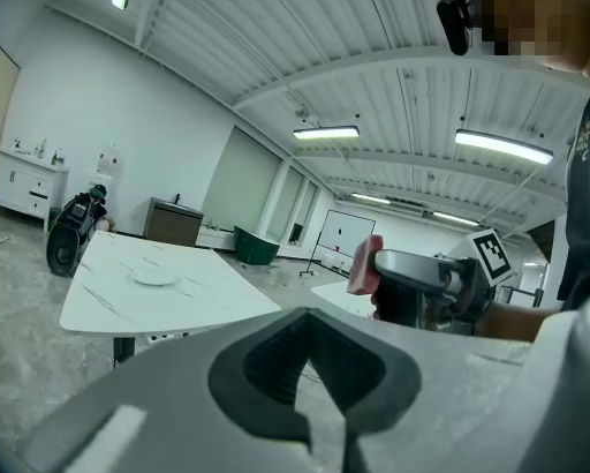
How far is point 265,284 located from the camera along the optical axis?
2.977 meters

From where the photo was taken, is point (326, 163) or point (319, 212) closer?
point (326, 163)

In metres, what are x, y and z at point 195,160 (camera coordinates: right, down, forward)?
(-1.807, -1.319, 2.722)

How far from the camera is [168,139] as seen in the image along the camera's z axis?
2.263 meters

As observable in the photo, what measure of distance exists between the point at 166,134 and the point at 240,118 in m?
1.492

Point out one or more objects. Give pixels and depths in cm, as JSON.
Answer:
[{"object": "plate", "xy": [152, 277], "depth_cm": 54.6}, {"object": "table", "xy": [183, 298], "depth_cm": 53.4}, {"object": "meat", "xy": [364, 265], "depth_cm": 17.4}]

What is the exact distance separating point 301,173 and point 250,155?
1.615 metres

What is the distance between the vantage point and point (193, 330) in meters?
0.419

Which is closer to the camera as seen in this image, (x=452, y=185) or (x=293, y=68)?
(x=293, y=68)

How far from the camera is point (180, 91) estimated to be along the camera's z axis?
2051 millimetres

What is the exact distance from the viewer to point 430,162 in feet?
7.463

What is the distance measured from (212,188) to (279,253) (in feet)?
8.116

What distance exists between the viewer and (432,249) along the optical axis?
3810mm

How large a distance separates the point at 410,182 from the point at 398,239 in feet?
5.239

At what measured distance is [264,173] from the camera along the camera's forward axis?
157.47 inches

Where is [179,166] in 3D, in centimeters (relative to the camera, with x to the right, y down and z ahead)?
(-200.6, -115.6, 255.1)

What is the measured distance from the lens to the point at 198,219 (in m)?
2.673

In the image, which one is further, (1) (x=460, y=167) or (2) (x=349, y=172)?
(2) (x=349, y=172)
